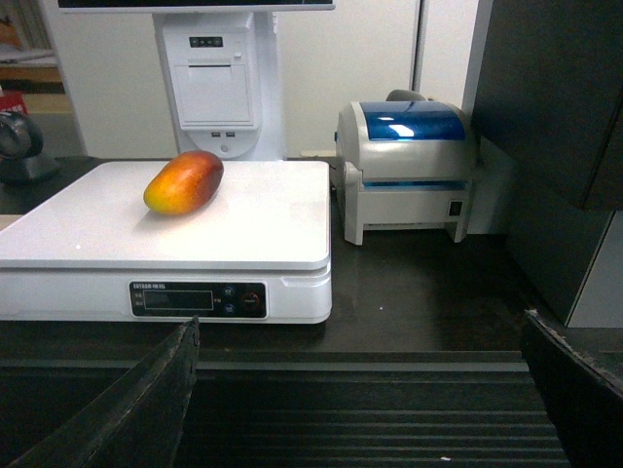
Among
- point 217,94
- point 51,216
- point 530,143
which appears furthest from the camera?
point 217,94

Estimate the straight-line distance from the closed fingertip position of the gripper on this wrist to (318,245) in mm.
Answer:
292

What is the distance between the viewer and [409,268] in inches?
19.99

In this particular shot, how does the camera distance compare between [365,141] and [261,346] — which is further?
[365,141]

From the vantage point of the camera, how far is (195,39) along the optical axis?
0.55m

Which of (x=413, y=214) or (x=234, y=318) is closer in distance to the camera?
(x=234, y=318)

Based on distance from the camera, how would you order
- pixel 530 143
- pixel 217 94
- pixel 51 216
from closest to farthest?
pixel 530 143 < pixel 51 216 < pixel 217 94

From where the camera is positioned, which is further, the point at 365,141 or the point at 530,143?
the point at 365,141

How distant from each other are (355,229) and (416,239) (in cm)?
9.4

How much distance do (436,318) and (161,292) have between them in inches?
11.20

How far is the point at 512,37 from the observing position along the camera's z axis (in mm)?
389

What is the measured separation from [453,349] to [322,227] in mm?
180

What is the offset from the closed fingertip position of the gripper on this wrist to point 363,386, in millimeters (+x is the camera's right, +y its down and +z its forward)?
(34, 125, 304)

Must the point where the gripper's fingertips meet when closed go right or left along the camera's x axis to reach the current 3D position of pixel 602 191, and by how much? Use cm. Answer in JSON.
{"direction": "right", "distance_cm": 18.8}

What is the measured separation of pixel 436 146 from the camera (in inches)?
19.31

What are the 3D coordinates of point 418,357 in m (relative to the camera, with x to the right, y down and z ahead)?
(0.095, 0.114, 0.391)

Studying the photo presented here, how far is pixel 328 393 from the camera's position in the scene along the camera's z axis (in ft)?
1.34

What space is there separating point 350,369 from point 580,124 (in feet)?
0.93

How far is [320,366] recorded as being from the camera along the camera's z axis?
1.287 feet

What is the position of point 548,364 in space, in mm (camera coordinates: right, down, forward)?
(50, 27, 87)

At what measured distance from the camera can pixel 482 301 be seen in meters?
0.45

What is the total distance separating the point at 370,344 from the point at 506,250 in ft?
0.87

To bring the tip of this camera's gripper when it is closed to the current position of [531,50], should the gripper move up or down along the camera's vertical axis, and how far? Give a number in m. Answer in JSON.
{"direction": "up", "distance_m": 0.192}

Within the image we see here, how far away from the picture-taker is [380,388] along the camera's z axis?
1.335 feet

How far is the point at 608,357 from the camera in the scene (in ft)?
1.23

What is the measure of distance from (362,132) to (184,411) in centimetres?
44.9

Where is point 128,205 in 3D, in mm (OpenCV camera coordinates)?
(-230, -44, 468)
